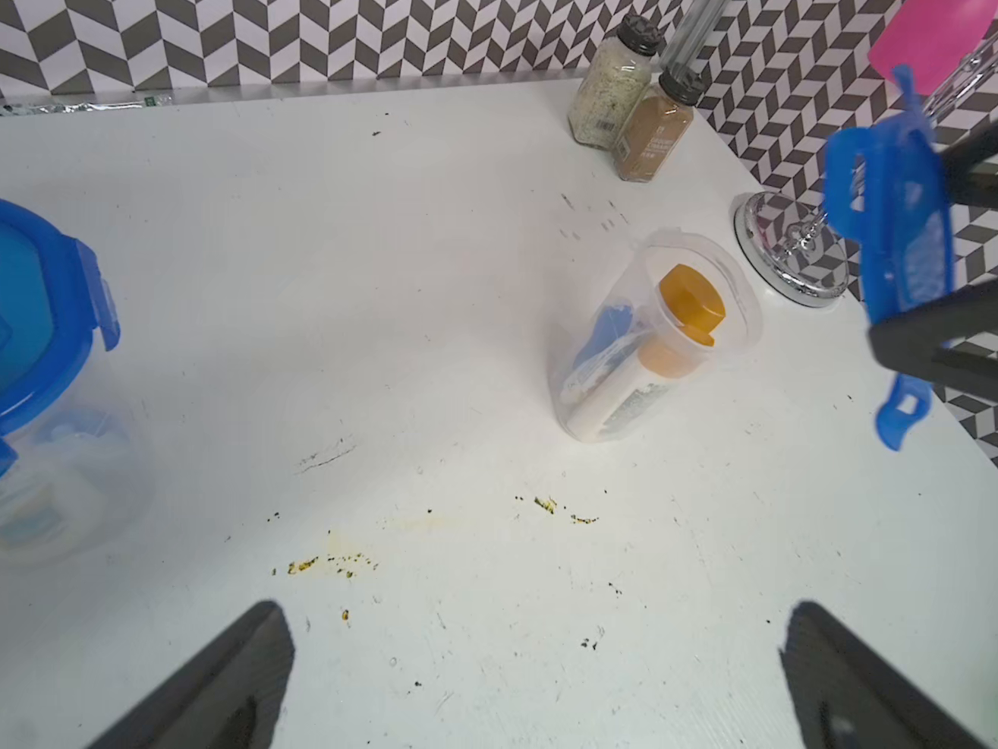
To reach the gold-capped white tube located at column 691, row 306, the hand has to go right.
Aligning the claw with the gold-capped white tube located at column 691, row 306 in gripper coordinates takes 10 centimetres to the right and 4 centimetres down.
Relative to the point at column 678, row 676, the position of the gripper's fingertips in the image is higher.
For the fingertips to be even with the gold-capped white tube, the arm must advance 21 centimetres.
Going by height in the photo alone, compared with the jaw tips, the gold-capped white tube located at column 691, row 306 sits higher.
